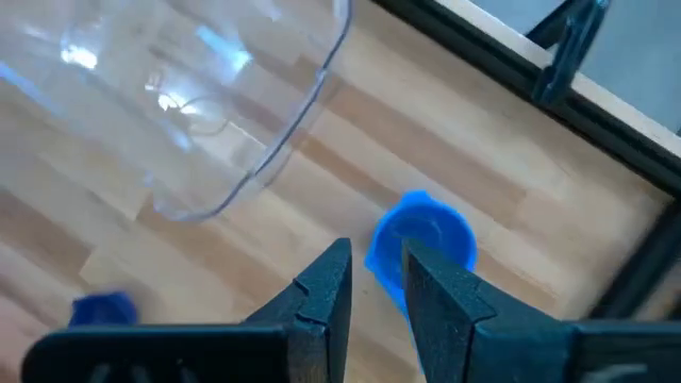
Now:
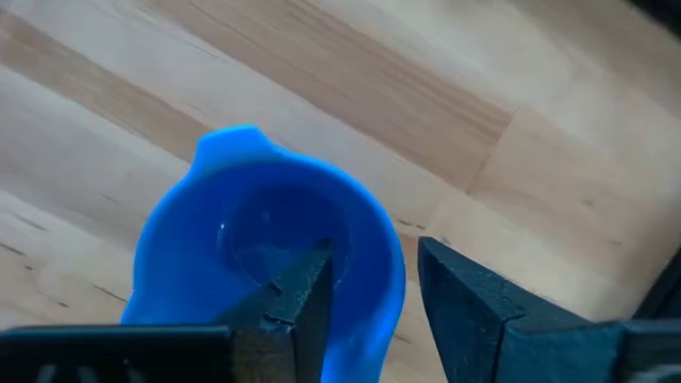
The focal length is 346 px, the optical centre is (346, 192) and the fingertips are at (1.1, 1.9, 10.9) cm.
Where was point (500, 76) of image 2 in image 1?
[522, 171]
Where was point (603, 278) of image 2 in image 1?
[579, 279]
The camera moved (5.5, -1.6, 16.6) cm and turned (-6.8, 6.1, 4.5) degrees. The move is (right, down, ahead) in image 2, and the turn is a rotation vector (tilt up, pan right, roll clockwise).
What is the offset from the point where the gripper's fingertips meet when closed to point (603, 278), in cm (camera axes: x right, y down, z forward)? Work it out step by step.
Match in image 1: (579, 279)
Lens distortion: small
Without the rotation = (579, 279) rotated by (6.8, -6.1, -4.5) degrees = (529, 217)
Disparity in x = 529 - 603 = -74 px
Pixels from centre = 529 - 346 = 183 px
Depth = (focal length * move right - pixels from centre * move ahead) / disparity = (346 * 5.5 - 183 * 16.6) / (-74) = (1903 - 3037.8) / (-74) = -1134.8 / (-74) = 15.3 cm
Right of the camera ~ 11.5 cm
Down from the camera ~ 3.8 cm
From the fingertips = (right, down, depth) - fingertips = (11.5, 3.8, 15.3) - (1.1, 1.9, 10.9) = (10.4, 1.9, 4.4) cm
Is that point where the fingertips would close? no
